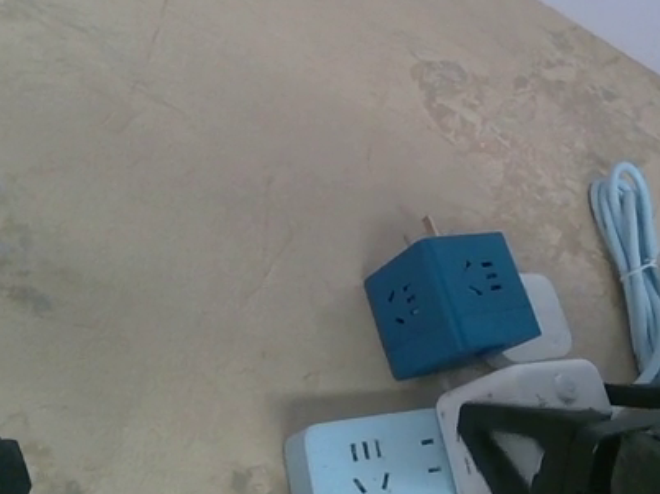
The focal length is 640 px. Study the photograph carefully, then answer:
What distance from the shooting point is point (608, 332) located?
445 millimetres

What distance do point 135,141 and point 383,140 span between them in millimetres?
162

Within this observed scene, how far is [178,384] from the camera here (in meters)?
0.288

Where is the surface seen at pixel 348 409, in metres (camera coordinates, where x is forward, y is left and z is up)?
(0.324, -0.009, -0.082)

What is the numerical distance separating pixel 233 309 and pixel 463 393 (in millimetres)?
117

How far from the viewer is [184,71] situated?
364mm

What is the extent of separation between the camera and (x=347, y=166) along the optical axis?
15.52 inches

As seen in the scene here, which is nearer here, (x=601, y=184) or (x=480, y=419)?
(x=480, y=419)

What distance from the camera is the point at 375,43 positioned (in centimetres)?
45.7

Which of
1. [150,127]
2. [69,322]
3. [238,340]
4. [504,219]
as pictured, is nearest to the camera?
[69,322]

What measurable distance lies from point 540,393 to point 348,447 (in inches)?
3.40

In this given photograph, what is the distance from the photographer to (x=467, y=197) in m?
0.433

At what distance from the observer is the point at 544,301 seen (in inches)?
15.88

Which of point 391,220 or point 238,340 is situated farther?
point 391,220

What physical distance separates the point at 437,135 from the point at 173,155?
19.4 cm

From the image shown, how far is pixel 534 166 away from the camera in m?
0.485

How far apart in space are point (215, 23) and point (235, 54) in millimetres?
24

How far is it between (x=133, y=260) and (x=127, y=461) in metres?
0.092

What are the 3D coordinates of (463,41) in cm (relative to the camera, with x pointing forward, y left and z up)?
(51.1, -10.6, 16.3)

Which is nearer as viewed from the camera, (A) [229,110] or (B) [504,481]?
(B) [504,481]

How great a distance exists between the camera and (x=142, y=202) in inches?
12.48

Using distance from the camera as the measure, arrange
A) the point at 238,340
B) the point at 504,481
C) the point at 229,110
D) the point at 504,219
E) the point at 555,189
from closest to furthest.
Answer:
1. the point at 504,481
2. the point at 238,340
3. the point at 229,110
4. the point at 504,219
5. the point at 555,189

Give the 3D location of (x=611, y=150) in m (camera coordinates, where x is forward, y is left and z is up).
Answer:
(0.548, -0.238, 0.082)
